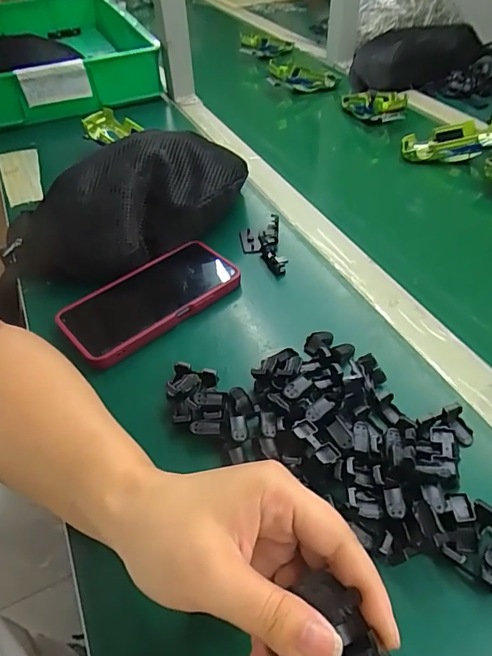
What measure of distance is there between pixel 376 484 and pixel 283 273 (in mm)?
232

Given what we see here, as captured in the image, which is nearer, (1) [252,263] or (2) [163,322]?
(2) [163,322]

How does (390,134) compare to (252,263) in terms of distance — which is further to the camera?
(390,134)

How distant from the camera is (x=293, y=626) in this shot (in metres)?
0.17

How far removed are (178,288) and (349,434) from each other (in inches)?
11.03

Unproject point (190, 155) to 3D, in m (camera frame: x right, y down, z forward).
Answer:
(-0.058, -0.182, 0.472)

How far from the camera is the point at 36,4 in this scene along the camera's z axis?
1.00 meters

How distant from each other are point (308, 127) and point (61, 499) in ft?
2.60

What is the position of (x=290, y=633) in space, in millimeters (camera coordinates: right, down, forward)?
(17, 114, 168)

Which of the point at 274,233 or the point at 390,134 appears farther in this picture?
the point at 390,134

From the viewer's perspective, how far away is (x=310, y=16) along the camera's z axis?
1130mm

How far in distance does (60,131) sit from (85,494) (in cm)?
66.8

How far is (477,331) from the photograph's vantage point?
0.41 meters

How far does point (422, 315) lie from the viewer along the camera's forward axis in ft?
1.33

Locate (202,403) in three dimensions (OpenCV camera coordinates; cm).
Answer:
(-3.2, 5.7, 33.6)

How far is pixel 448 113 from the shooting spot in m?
0.71

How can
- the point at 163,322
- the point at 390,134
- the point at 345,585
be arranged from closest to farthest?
1. the point at 345,585
2. the point at 163,322
3. the point at 390,134

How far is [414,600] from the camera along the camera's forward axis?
259 mm

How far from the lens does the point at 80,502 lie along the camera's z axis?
232 mm

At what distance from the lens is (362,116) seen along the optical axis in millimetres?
695

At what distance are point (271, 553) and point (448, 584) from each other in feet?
0.42

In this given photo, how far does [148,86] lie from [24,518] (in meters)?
0.97

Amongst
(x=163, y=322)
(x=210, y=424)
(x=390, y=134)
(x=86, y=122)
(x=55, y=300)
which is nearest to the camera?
(x=210, y=424)
